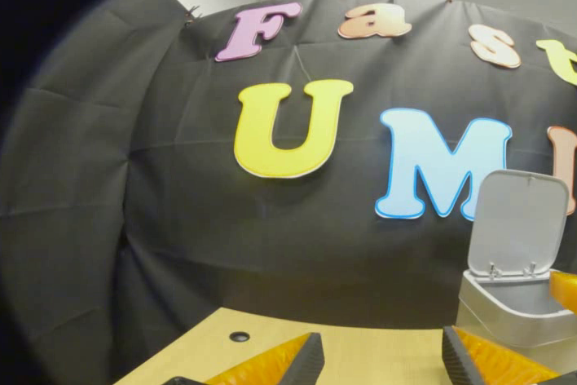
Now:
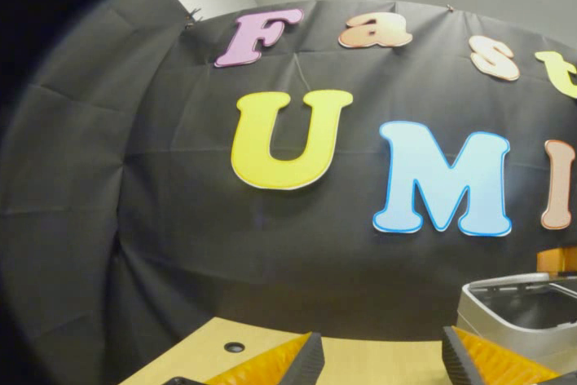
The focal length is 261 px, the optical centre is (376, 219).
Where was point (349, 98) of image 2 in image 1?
[349, 87]
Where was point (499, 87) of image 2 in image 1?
[501, 75]
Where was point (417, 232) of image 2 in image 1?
[420, 218]
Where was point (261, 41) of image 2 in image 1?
[260, 34]
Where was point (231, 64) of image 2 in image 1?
[232, 57]
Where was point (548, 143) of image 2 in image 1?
[550, 130]
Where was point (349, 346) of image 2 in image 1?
[353, 335]
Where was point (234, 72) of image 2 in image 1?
[234, 65]
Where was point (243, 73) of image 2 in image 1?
[243, 66]
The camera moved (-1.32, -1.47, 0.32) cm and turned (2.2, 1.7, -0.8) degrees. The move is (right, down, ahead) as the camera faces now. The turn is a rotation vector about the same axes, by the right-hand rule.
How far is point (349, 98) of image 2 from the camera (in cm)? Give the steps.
Same point in image 1: (349, 87)
Lens distortion: too large to triangulate
Depth: about 71.6 cm
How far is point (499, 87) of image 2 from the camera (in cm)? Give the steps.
Same point in image 1: (501, 75)
Lens distortion: too large to triangulate
Depth: about 76.3 cm
